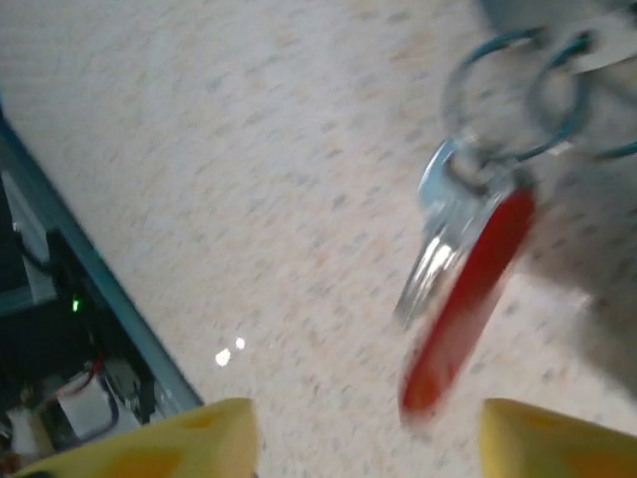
Determine the left-right offset of the red-headed key at (470, 302) from the fingertips. Report lengths in metres.

Right 0.018 m.

